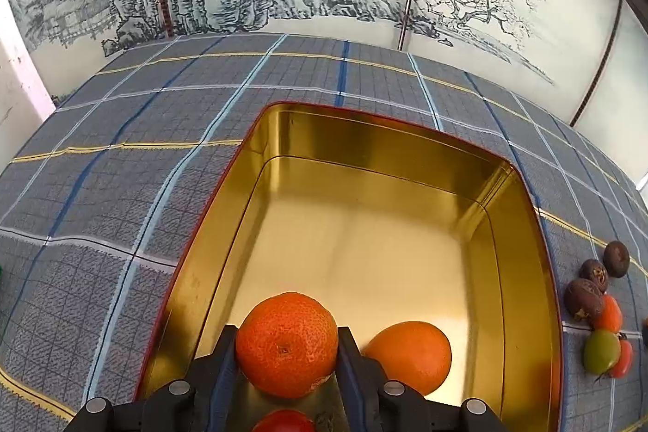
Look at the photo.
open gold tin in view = yes
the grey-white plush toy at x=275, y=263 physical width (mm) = can't see any grey-white plush toy
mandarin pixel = x=286, y=344
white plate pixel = not in this picture
